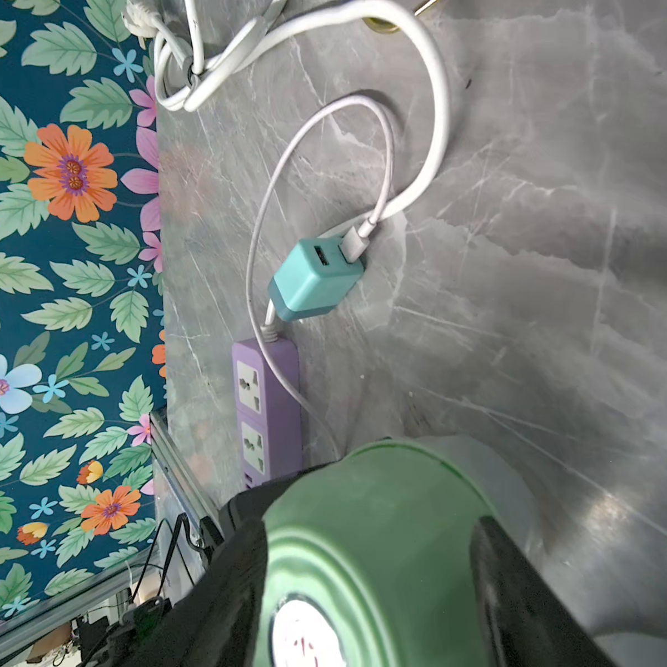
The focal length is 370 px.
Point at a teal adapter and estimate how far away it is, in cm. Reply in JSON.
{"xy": [316, 276], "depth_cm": 20.2}
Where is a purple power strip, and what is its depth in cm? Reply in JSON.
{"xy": [268, 411], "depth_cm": 28.0}
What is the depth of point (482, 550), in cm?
8.7
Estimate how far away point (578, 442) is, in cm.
15.4
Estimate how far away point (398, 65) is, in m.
0.19
